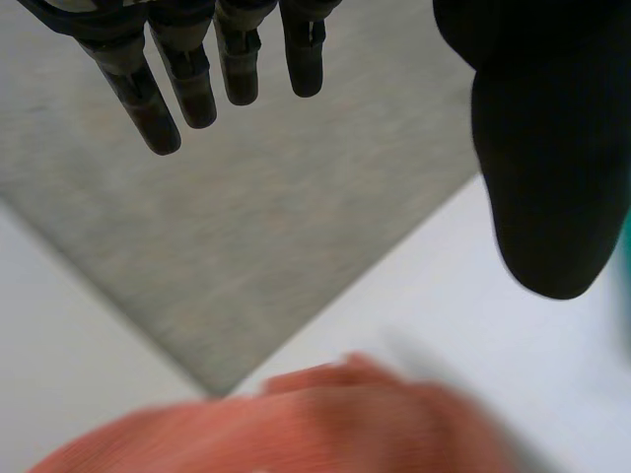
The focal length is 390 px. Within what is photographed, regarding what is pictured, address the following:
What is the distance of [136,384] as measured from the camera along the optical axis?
0.53m

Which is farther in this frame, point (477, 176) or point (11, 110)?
point (477, 176)

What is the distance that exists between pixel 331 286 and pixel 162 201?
0.28 meters

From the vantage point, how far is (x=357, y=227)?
591mm

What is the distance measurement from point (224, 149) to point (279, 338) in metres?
0.29

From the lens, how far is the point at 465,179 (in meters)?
0.60

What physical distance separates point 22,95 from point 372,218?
488 millimetres

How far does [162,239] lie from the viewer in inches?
21.28

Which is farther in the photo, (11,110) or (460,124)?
(460,124)

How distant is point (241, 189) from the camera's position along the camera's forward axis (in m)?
0.55

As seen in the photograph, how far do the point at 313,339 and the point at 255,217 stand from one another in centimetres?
19.5

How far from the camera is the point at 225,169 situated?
1.780ft

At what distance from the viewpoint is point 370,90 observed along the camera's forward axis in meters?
0.56

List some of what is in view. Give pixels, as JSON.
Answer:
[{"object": "orange towel", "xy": [325, 425]}]

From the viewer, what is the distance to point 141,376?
531 millimetres

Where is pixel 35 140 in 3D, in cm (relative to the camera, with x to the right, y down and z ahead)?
(-35.7, -12.6, 48.7)

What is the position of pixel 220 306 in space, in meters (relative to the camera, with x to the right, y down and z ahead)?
(-0.142, 0.100, 0.574)
